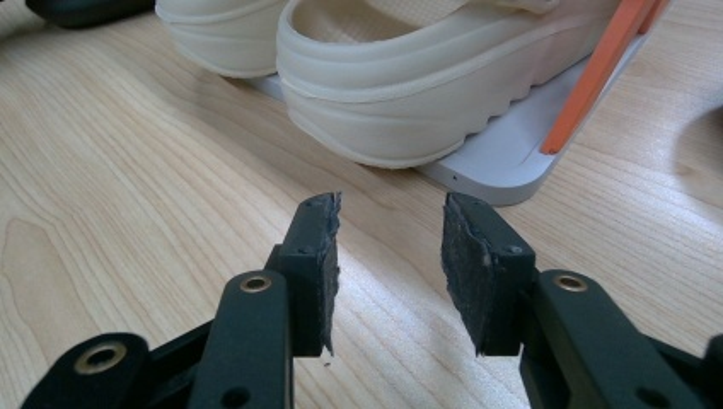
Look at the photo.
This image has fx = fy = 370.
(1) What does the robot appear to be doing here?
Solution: It seems to be approaching the cream shoes with its gripper open, perhaps to pick one up or move it.
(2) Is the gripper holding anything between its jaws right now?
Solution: No, there is nothing between the jaws.
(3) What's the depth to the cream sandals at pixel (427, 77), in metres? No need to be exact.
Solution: 0.13 meters.
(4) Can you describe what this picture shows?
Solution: A black two-jawed gripper is open over a light wood-grain surface, facing cream-coloured shoes with chunky soles, at least one of which rests on a pale grey base with an orange upright piece beside it.
